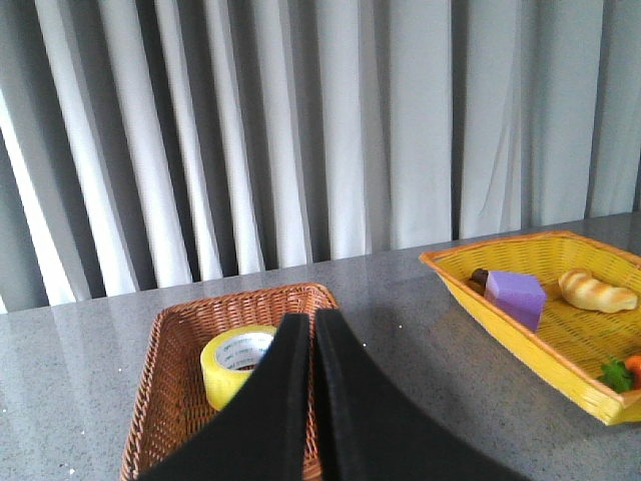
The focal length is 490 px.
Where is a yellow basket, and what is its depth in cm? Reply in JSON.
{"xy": [575, 340], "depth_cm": 62.9}
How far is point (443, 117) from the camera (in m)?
0.87
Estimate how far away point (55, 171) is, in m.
0.81
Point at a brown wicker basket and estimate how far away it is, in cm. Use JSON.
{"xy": [172, 408], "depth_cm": 54.8}
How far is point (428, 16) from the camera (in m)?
0.80
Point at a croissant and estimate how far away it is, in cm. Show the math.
Location: (586, 293)
Edges: (589, 310), (602, 282)
Span in the image = √((602 - 589)² + (310 - 282)²) = 31 px
Actual span ≈ 4.3 cm
Depth = focal length · actual span / span in the image = 490 · 4.3 / 31 = 68.0 cm
